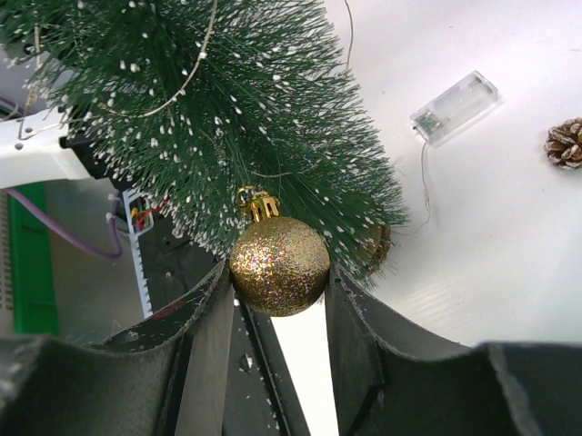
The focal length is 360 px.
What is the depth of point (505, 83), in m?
0.349
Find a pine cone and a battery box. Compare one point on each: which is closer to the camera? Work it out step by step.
Pine cone: pixel (566, 143), depth ≈ 28.7 cm
Battery box: pixel (455, 107), depth ≈ 35.8 cm
Comparison: 28.7 < 35.8
Closer to the camera: pine cone
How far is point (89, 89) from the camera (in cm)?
12.0
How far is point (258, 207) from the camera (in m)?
0.142
